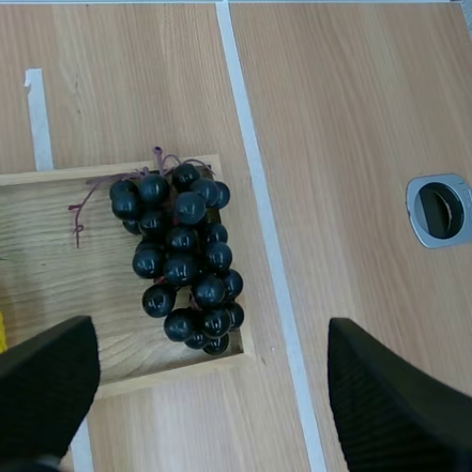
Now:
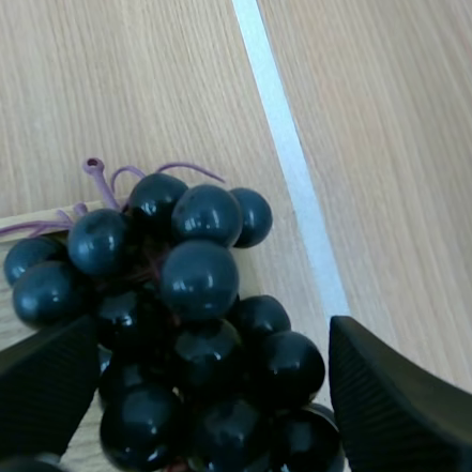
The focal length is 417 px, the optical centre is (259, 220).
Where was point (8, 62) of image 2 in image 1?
[109, 89]
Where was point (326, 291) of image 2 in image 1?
[264, 219]
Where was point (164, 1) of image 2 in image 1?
[190, 60]
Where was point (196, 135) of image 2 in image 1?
[202, 133]
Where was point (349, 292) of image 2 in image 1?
[276, 220]
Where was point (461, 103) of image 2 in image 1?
[351, 126]
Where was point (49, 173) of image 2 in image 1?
[128, 147]
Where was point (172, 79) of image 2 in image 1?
[192, 103]
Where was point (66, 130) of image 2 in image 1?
[137, 125]
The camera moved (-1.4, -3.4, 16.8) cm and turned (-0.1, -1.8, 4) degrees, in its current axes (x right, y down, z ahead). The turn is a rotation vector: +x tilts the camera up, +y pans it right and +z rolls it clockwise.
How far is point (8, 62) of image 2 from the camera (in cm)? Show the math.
Same point in image 1: (109, 89)
Lens distortion: small
Without the rotation = (109, 89) rotated by (0.1, 1.8, -4) degrees = (115, 100)
Disparity in x = 115 - 8 = 107 px
Pixels from centre = 115 - 259 = -144 px
Depth = (focal length * move right - pixels from centre * move ahead) / disparity = (417 * (-1.4) - (-144) * 16.8) / 107 = (-583.8 - (-2419.2)) / 107 = 1835.4 / 107 = 17.2 cm
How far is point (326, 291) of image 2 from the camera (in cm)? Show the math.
Same point in image 1: (264, 219)
Lens distortion: small
Without the rotation = (264, 219) rotated by (0.1, 1.8, -4) degrees = (277, 217)
Disparity in y = 217 - 291 = -74 px
Pixels from centre = 217 - 220 = -3 px
Depth = (focal length * move down - pixels from centre * move ahead) / disparity = (417 * (-3.4) - (-3) * 16.8) / (-74) = (-1417.8 - (-50.4)) / (-74) = -1367.4 / (-74) = 18.5 cm
